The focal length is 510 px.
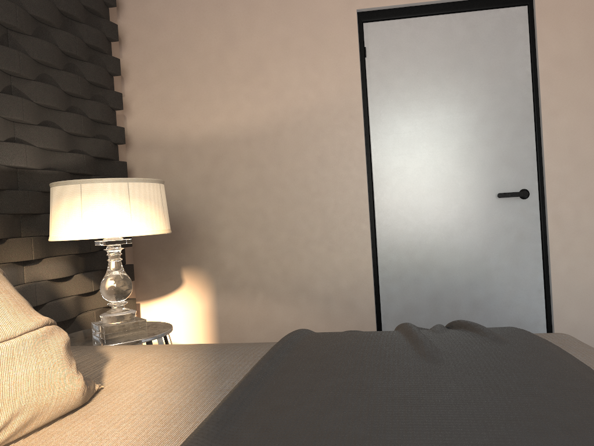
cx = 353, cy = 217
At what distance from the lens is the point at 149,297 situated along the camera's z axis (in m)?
3.14

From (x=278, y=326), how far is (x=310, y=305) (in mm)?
235

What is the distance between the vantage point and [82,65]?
2.66 m

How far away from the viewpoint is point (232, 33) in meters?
3.05

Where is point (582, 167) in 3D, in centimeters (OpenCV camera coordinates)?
(127, -28, 283)

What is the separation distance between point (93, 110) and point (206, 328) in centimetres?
139

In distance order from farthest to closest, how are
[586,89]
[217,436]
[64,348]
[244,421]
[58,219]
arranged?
1. [586,89]
2. [58,219]
3. [64,348]
4. [244,421]
5. [217,436]

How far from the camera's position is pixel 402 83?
2.99 meters

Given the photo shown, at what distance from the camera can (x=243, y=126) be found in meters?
3.05

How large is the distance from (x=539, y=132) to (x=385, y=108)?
886mm

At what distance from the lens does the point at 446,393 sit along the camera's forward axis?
0.77m

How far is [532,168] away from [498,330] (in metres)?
1.86

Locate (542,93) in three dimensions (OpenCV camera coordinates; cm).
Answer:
(106, -69, 285)

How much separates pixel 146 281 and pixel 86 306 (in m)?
0.56

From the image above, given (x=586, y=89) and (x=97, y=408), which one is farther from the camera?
(x=586, y=89)

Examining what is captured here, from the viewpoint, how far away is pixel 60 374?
754 millimetres

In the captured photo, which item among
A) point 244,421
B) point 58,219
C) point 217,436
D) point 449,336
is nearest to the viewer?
point 217,436

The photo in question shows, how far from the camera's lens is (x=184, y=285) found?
3.12 metres

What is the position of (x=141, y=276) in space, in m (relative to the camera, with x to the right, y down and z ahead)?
(-1.30, 0.36, 3.15)

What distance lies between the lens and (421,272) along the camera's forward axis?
2996 mm

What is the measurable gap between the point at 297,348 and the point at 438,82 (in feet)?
7.40

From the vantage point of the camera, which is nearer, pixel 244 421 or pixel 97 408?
pixel 244 421

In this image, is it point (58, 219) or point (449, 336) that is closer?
point (449, 336)
